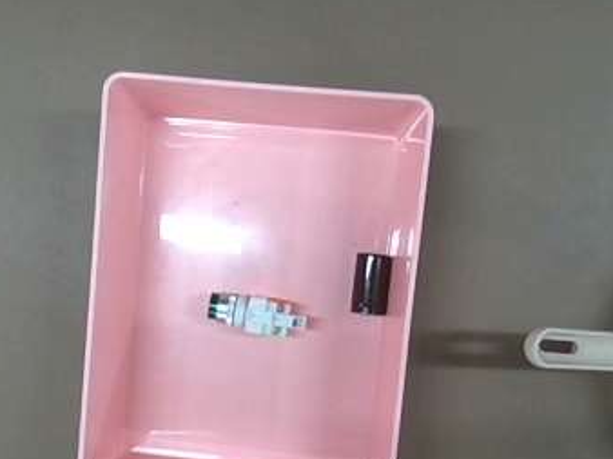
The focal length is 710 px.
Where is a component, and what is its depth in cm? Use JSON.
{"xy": [260, 311], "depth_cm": 59.2}
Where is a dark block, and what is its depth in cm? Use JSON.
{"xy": [372, 282], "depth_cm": 59.1}
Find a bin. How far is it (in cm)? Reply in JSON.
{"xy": [120, 345], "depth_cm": 59.8}
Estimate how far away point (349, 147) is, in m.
0.609
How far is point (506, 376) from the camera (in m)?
0.622
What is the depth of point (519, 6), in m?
0.595
